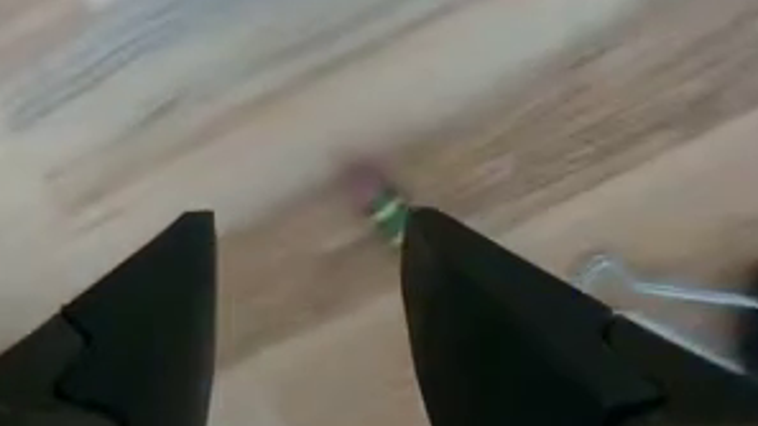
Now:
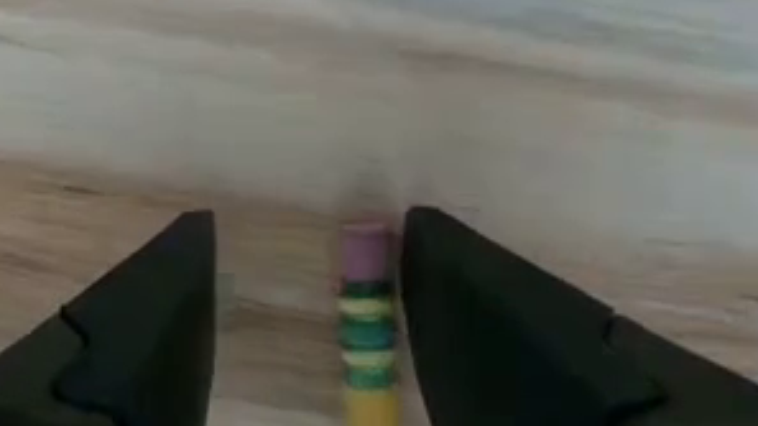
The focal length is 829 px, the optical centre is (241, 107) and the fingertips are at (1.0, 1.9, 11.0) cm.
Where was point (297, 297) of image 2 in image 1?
[345, 235]
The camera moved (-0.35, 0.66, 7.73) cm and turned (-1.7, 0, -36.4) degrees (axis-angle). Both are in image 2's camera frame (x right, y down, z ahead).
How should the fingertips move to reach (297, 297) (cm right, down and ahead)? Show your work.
Match in image 1: (345, 235)
Lens distortion: small
With the camera's turn undone = (345, 235) rotated by (1.7, 0, 36.4) degrees = (256, 248)
Shift in y = 248 - 297 = -49 px
Pixels from centre = 248 - 107 = 141 px
Depth = (focal length · move down - pixels from centre · move ahead) / shift = (829 · 0.66 - 141 · 7.73) / (-49) = (547.14 - 1089.93) / (-49) = -542.79 / (-49) = 11.1 cm
Right of the camera = (x - centre x) · depth / focal length = (297 - 241) · 11.1 / 829 = 0.7 cm
Down from the camera = (y - centre y) · depth / focal length = (297 - 107) · 11.1 / 829 = 2.5 cm
From the fingertips = (right, down, depth) - fingertips = (0.7, 2.5, 11.1) - (1.0, 1.9, 11.0) = (-0.3, 0.6, 0.1) cm
Between the fingers? yes
